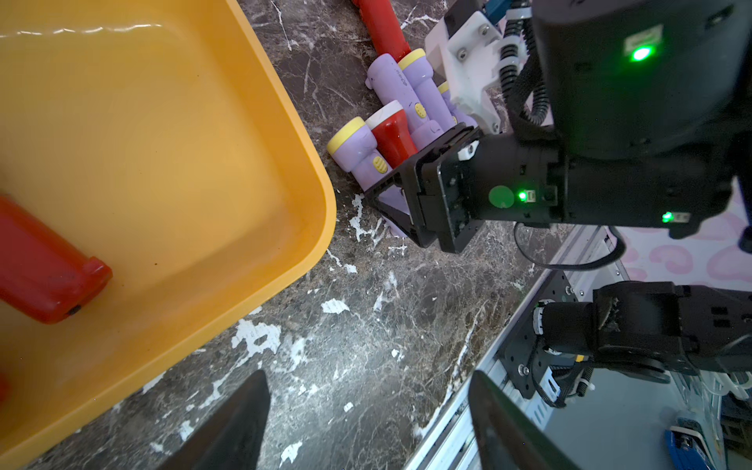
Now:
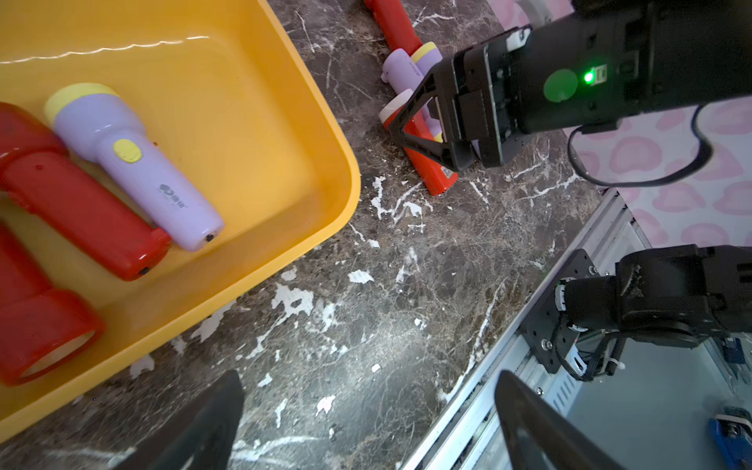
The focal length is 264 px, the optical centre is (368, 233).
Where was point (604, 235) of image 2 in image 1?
[580, 253]
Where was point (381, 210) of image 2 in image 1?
[360, 232]
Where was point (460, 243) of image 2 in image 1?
[442, 266]
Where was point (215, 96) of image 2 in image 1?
[170, 98]
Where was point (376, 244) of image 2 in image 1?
[353, 270]
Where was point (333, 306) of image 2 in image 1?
[303, 340]
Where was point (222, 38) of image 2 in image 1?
[180, 28]
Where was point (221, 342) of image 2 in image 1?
[168, 392]
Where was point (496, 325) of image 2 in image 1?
[474, 351]
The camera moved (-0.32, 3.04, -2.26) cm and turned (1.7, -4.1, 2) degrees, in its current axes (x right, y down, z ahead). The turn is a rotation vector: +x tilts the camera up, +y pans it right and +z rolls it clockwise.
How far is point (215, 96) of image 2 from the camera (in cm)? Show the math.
Same point in image 1: (170, 98)
Lens distortion: small, but non-square pixels can throw off triangulation
Depth ≈ 25.1 cm
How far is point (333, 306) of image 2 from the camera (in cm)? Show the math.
Same point in image 1: (303, 340)
Lens distortion: small
Without the rotation = (303, 340) rotated by (-1.7, 4.1, -2) degrees = (326, 349)
Parallax in y = 349 - 306 = 43 px
Pixels from centre = 349 - 233 = 116 px
Depth = (focal length · move down - pixels from centre · move ahead) / parallax = (264 · 3.04 - 116 · (-2.26)) / 43 = (802.56 - (-262.16)) / 43 = 1064.72 / 43 = 24.8 cm
